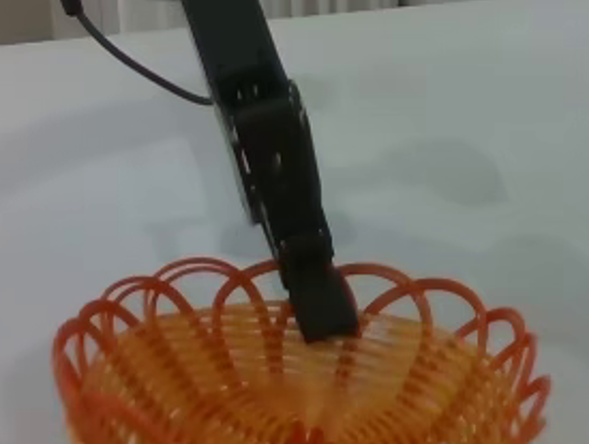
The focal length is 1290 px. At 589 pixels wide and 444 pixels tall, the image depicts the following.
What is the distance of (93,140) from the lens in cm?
67.7

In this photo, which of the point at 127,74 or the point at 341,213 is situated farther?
the point at 127,74

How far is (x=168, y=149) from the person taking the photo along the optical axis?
66.1cm

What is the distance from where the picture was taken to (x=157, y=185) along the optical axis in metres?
0.620

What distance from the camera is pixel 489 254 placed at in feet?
1.792

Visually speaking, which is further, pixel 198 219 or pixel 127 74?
pixel 127 74

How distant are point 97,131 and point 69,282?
16.6 centimetres

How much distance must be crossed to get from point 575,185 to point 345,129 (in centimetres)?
13.1

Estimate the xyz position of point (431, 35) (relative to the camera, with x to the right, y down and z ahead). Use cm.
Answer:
(8.6, -11.7, 81.1)

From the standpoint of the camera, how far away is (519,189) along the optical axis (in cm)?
60.3

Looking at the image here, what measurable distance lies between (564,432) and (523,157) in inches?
9.02

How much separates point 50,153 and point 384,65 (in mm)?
214

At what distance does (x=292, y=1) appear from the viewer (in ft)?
6.180

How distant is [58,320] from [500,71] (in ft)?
1.117

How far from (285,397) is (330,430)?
19mm

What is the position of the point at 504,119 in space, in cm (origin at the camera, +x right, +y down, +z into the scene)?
(11.1, -5.4, 68.0)

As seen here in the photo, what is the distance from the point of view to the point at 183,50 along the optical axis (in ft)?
2.628

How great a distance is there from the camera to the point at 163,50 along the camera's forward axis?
803mm

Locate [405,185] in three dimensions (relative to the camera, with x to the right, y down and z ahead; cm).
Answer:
(5.3, -1.7, 61.0)

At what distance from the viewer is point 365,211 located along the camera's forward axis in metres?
0.587
